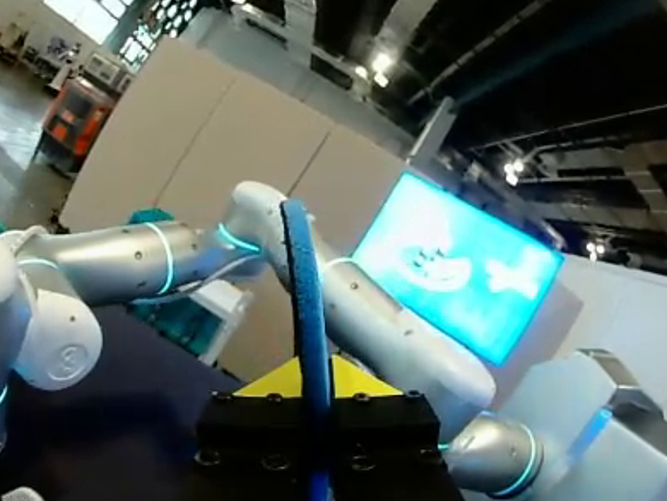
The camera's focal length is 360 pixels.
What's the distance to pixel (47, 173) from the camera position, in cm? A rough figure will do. 309 centimetres
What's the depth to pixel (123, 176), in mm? 2252 millimetres
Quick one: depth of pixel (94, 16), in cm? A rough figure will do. 528 centimetres
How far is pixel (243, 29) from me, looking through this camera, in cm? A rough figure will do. 674 centimetres
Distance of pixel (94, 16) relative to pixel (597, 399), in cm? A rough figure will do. 900 centimetres
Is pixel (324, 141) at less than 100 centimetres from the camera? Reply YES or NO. NO
